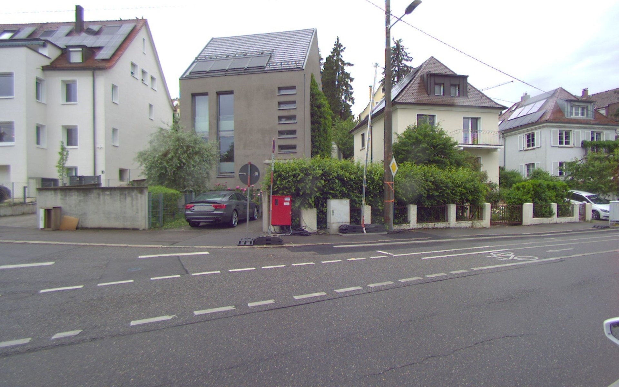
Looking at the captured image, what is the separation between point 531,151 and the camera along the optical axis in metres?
32.4

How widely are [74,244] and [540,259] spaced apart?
11.5 metres

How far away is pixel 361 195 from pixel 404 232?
2.04 metres

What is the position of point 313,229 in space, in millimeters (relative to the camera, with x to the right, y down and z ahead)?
(55, 1154, 11293)

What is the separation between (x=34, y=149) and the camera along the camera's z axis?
2117cm

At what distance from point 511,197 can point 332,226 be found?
1227cm

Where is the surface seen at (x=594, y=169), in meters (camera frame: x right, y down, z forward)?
(21.00, -1.87, 23.56)

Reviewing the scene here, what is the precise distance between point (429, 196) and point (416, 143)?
17.5 feet

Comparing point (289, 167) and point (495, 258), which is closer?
point (495, 258)

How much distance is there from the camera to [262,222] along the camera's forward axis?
443 inches

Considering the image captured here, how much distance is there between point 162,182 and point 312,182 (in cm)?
800

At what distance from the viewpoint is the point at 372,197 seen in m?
12.8

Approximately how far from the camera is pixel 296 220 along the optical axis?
1124cm

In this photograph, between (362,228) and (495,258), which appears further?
(362,228)

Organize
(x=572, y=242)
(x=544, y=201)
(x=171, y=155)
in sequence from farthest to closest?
1. (x=544, y=201)
2. (x=171, y=155)
3. (x=572, y=242)

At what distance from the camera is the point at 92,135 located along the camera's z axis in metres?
21.7

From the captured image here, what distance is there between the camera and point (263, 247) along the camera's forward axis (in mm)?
8523

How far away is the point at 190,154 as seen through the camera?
14947 millimetres

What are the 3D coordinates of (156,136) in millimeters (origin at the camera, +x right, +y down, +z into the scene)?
(-7353, -2722, 15054)

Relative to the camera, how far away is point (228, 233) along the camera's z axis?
10138 millimetres

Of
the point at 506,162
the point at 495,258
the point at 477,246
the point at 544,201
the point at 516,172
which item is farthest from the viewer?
the point at 506,162

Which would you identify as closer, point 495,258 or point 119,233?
point 495,258

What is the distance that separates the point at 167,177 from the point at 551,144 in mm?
34819
